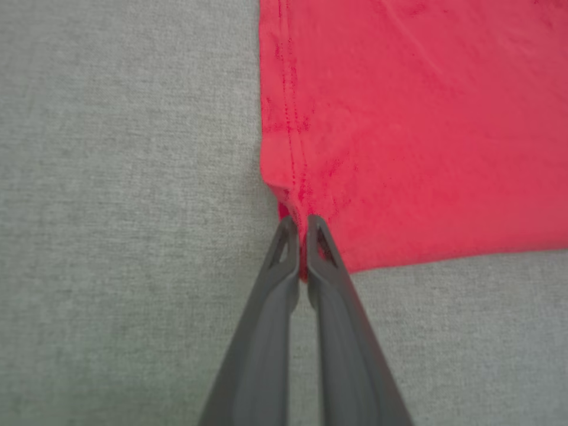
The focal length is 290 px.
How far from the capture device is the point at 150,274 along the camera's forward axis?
122 millimetres

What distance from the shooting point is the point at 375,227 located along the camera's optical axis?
5.34 inches

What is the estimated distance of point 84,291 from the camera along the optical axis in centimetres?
11.8

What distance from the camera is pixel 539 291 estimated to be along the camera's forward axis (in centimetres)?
13.7

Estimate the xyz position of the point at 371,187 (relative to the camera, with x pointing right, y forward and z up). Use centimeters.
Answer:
(4.3, 14.0, 1.2)

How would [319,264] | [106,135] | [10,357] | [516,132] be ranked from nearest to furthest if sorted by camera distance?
[319,264]
[10,357]
[106,135]
[516,132]

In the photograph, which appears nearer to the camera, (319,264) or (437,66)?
(319,264)

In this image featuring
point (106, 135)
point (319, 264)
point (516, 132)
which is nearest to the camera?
point (319, 264)

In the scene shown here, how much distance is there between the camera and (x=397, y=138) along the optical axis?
5.85 inches

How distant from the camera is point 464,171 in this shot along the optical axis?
147 mm

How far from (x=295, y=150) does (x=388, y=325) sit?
0.091 meters

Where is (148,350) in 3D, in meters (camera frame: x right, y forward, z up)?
(-0.052, 0.116, -0.053)

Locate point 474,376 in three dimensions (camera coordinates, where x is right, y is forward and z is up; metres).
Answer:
(0.088, 0.125, -0.076)

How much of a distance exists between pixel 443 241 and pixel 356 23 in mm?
135

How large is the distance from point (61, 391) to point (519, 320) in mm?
200

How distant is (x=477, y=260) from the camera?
0.137 meters

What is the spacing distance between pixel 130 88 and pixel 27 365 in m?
0.122

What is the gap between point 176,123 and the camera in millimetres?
138

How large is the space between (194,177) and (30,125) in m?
0.077

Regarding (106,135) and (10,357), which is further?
(106,135)

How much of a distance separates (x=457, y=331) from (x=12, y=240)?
19.4 centimetres

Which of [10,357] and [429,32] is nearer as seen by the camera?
[10,357]

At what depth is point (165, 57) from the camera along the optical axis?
14.8 cm
